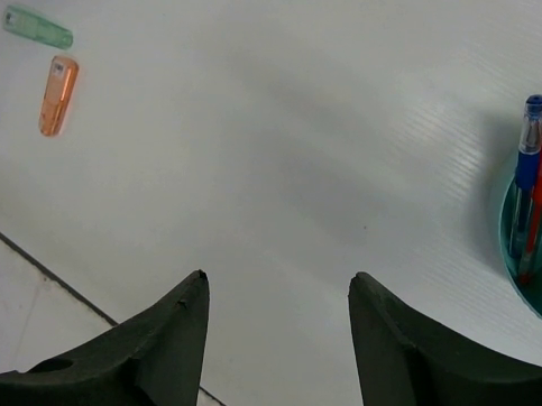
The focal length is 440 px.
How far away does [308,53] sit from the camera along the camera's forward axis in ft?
1.26

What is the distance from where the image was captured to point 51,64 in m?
0.48

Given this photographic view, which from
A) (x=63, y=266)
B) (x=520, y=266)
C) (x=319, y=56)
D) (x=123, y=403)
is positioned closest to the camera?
(x=123, y=403)

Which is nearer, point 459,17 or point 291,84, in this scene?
point 459,17

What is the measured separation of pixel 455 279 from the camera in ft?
1.19

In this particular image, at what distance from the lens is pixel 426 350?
80mm

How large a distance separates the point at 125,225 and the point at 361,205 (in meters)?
0.25

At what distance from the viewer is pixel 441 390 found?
0.06 meters

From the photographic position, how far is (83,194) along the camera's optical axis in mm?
485

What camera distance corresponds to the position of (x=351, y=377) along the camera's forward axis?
40.2 cm

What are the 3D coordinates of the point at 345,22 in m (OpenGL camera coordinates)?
(0.062, 0.150, -0.370)

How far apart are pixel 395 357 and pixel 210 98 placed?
1.205ft

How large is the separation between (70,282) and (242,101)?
290 millimetres

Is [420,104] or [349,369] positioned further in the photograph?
[349,369]

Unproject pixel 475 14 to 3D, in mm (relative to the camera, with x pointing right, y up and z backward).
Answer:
(157, 145, -335)

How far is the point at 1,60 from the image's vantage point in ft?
1.65

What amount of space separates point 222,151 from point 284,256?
0.11 meters

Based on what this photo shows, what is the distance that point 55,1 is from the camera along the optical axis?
18.45 inches

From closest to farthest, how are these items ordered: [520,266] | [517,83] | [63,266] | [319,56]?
1. [520,266]
2. [517,83]
3. [319,56]
4. [63,266]

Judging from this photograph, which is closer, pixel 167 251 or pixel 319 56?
pixel 319 56

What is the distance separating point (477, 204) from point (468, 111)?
7.5cm

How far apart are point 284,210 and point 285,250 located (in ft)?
0.12

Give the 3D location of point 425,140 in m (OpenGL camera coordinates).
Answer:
(0.127, 0.051, -0.357)
